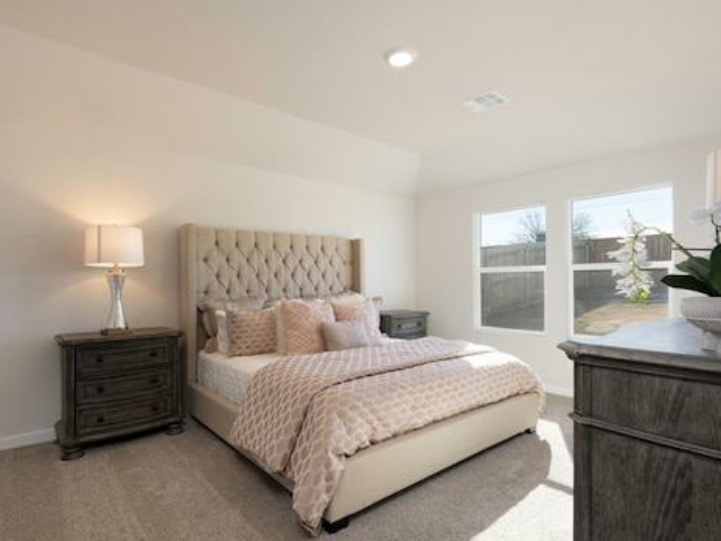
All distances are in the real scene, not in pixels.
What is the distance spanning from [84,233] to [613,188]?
4679mm

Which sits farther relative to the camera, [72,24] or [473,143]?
[473,143]

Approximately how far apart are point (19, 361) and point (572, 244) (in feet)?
16.4

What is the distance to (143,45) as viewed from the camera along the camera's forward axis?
8.45 feet

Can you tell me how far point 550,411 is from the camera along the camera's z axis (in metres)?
3.80

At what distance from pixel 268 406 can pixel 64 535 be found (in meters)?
1.11

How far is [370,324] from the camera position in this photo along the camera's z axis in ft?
12.1

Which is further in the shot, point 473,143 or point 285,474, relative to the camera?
point 473,143

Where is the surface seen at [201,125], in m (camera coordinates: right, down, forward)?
(-1.37, -1.24, 3.44)

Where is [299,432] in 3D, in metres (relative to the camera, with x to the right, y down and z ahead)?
(-0.32, 0.84, 2.07)

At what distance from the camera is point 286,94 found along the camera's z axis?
10.7 ft

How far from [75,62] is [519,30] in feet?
9.47

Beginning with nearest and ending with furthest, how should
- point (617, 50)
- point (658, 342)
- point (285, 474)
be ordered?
1. point (658, 342)
2. point (285, 474)
3. point (617, 50)

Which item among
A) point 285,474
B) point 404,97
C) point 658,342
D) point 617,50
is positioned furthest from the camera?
point 404,97

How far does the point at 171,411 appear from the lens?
121 inches

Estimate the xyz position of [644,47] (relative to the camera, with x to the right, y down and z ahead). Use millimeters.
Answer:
(1783, -1407, 2736)

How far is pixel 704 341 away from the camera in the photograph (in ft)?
3.25

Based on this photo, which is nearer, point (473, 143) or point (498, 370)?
point (498, 370)

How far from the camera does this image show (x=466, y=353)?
122 inches

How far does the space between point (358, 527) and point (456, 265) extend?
371 centimetres

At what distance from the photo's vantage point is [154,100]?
123 inches

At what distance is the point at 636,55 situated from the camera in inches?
111

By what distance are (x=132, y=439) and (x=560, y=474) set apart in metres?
3.00
